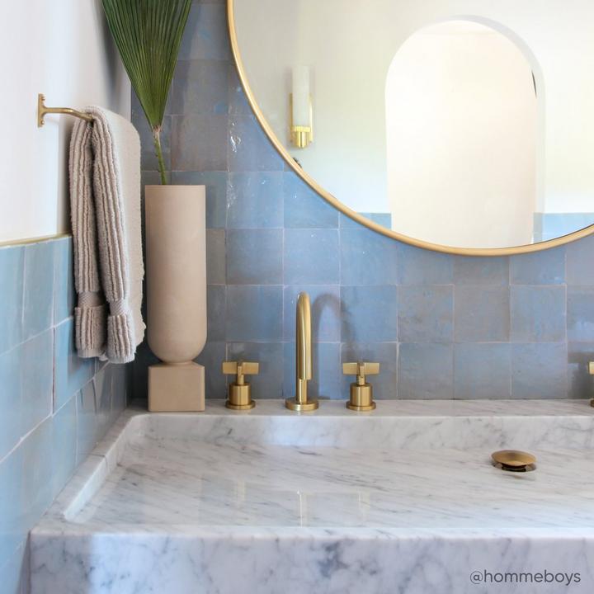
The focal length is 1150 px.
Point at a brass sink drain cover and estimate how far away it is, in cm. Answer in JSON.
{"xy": [514, 460], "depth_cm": 182.3}
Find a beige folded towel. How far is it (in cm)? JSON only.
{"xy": [107, 235], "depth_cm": 163.1}
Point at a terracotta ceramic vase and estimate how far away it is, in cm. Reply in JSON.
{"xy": [176, 294], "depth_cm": 191.1}
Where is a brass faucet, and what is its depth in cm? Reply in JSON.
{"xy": [303, 358], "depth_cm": 195.4}
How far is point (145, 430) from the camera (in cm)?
194.0
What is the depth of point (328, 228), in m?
2.020
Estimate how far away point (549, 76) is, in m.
1.975
